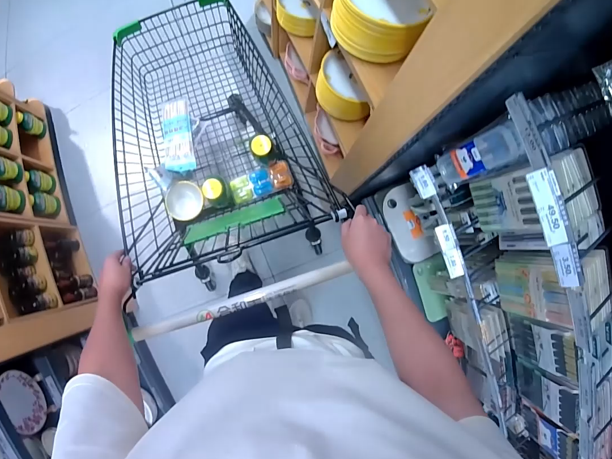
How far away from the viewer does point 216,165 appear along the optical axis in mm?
1123

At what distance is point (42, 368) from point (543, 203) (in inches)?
48.46

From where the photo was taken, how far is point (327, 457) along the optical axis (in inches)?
9.66

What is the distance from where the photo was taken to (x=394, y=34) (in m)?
0.610

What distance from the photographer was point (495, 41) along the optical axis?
25.1cm

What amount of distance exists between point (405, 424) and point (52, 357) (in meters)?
1.002

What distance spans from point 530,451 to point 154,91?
1.811 metres

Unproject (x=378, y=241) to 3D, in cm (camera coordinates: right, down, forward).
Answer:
(12.5, 2.0, 59.7)

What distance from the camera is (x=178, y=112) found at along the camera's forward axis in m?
1.060

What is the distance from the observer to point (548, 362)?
0.536 metres

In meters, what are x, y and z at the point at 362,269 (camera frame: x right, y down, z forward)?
(0.094, 0.065, 0.572)

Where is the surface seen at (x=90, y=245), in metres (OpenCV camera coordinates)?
(-1.030, 0.075, 1.454)

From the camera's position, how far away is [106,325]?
0.460 m

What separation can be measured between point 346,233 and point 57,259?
1.412 m

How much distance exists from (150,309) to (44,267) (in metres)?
0.528

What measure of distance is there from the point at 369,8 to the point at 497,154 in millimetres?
377

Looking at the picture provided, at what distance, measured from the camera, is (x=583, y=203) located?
402 mm

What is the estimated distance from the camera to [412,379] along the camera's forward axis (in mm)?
418
